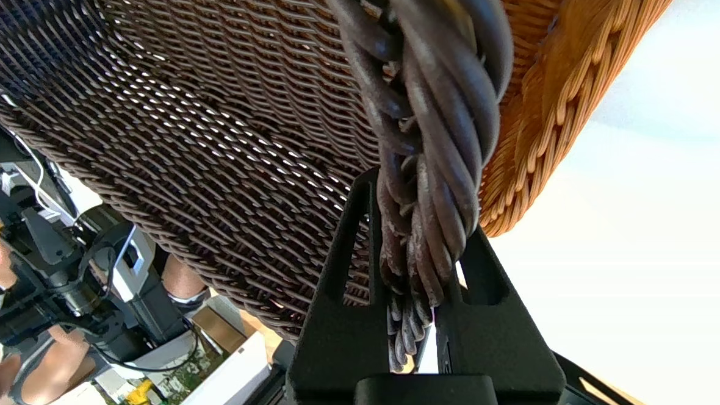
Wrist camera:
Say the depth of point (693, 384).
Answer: Approx. 338 mm
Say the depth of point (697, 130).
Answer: Approx. 248 mm
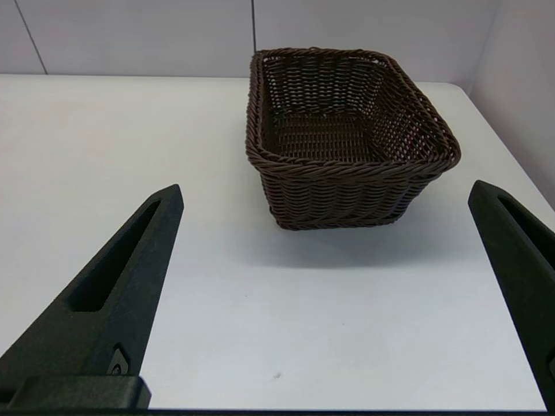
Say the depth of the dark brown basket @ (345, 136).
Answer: Approx. 533 mm
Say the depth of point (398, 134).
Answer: Approx. 444 mm
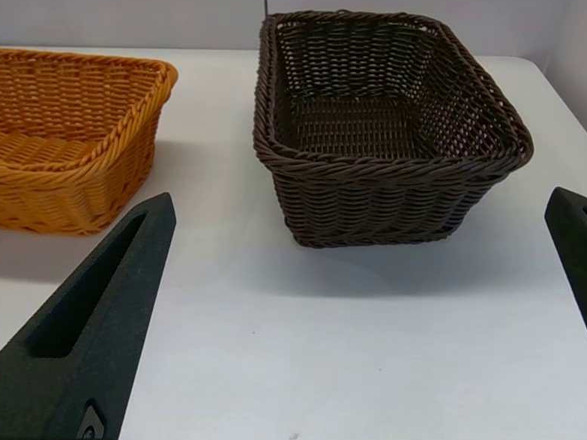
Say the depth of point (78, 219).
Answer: Approx. 381 mm
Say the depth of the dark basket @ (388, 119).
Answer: Approx. 544 mm
